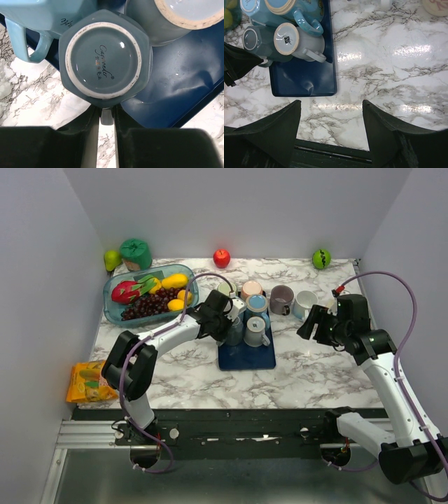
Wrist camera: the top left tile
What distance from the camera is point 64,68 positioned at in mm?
87

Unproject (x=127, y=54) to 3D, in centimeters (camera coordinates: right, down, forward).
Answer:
(0.9, -1.9, 8.4)

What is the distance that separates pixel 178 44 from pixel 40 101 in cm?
22.0

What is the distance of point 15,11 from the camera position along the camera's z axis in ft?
0.283

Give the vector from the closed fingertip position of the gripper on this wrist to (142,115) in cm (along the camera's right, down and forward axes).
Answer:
(5.3, 2.8, 6.5)

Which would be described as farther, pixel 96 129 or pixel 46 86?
pixel 46 86

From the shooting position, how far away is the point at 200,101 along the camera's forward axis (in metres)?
0.208

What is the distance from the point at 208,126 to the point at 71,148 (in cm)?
24.8

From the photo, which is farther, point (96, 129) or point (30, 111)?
point (30, 111)

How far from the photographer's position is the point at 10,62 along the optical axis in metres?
0.196

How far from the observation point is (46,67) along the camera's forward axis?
19.8 cm

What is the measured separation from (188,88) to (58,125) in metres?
0.211

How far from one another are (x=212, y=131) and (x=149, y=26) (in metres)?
0.212

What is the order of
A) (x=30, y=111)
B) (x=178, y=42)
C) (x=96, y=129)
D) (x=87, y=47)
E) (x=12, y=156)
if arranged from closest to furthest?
(x=12, y=156) → (x=87, y=47) → (x=96, y=129) → (x=178, y=42) → (x=30, y=111)

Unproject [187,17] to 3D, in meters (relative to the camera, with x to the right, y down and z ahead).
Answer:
(0.052, -0.048, 0.095)

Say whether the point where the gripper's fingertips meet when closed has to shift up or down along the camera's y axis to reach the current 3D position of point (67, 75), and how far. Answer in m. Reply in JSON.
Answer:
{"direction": "up", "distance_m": 0.025}

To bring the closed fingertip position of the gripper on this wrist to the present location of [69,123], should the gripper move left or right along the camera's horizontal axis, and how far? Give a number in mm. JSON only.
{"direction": "left", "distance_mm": 20}

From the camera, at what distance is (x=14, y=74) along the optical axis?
7.87 inches

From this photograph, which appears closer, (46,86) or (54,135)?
(54,135)

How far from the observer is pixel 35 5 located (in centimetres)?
8.2

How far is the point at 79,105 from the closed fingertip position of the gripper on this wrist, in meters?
0.079

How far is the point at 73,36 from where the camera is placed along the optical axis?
0.082 metres

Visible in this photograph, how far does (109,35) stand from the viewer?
3.22 inches

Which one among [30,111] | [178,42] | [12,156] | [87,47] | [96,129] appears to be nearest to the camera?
[12,156]

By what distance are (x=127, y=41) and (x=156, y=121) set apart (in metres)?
0.170

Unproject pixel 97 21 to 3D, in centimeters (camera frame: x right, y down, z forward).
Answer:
(-0.9, -3.8, 8.0)
